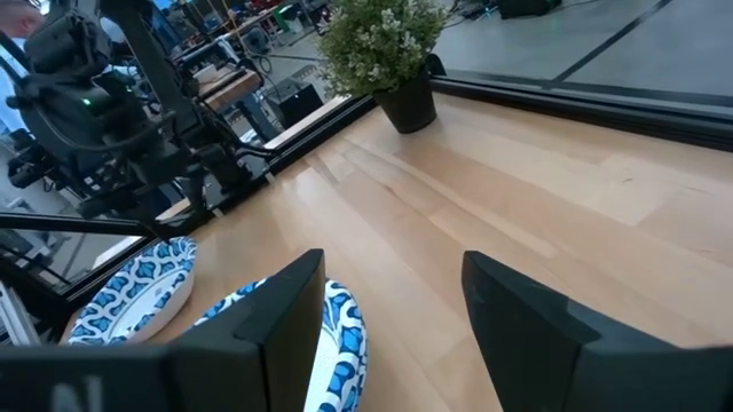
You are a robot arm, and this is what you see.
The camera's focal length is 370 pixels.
Quick one: fingertip distance to the small green potted plant @ x=378, y=41 in centimeters?
=> ~39.4 centimeters
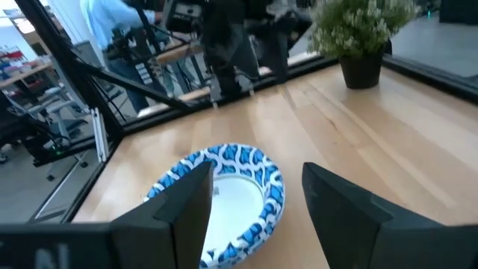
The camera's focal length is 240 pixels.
Quick one: fingertip distance to the small green potted plant @ x=355, y=26 in centimeters?
=> ~41.2 centimeters
